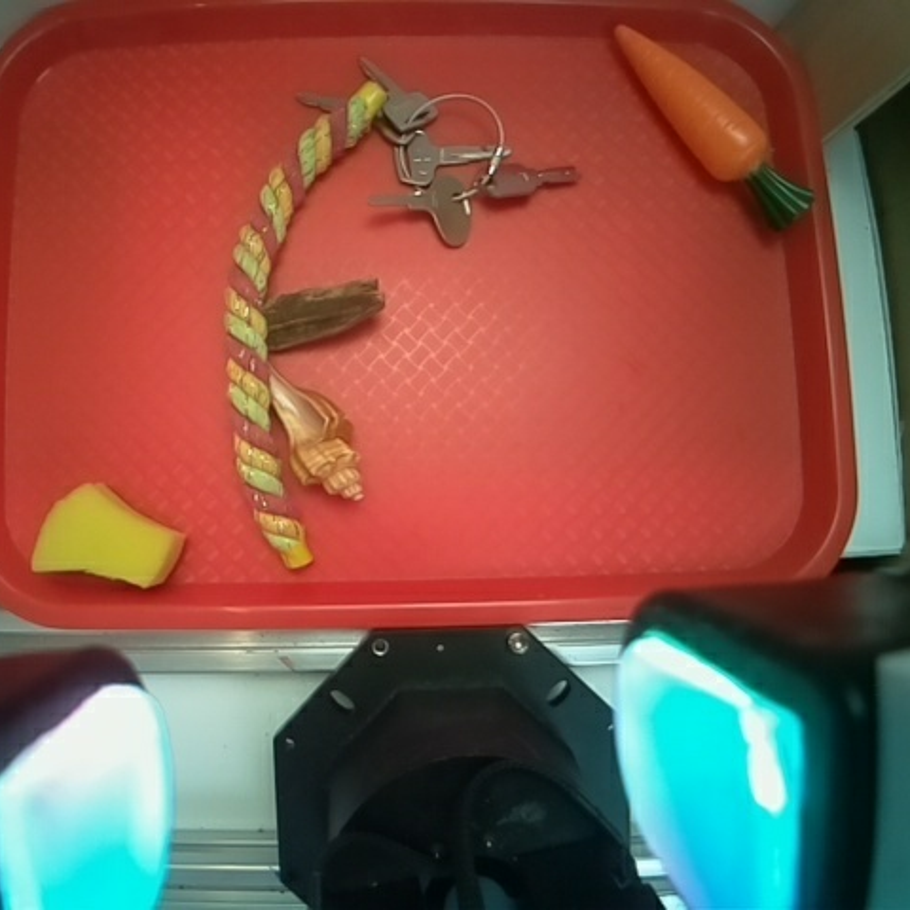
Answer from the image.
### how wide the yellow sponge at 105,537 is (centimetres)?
3.4 cm

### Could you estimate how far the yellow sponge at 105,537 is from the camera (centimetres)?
26.1 cm

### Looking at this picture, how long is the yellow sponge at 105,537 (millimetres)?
63 mm

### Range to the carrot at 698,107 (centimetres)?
28.0 cm

